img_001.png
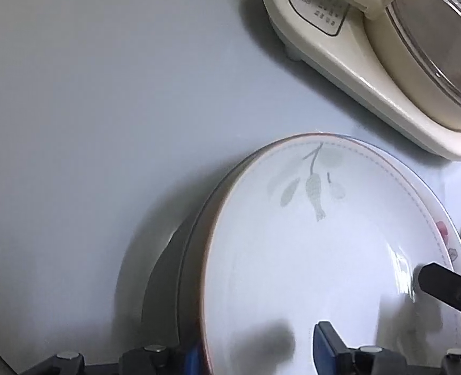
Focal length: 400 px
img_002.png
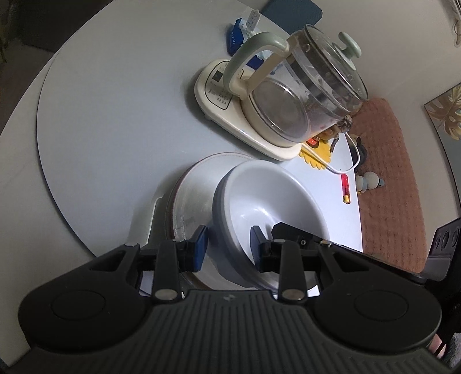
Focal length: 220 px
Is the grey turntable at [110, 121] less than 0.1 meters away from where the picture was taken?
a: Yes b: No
b
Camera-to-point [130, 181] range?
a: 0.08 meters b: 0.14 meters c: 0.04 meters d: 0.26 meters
d
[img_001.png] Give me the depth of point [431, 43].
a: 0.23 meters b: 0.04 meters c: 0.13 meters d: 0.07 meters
a
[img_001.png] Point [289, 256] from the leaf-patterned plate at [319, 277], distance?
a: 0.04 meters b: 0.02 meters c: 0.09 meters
b
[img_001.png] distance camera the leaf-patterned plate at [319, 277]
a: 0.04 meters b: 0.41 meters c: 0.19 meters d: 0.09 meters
c
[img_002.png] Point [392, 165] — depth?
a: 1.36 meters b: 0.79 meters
a
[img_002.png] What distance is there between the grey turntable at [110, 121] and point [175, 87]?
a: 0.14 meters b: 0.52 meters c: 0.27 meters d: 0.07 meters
a
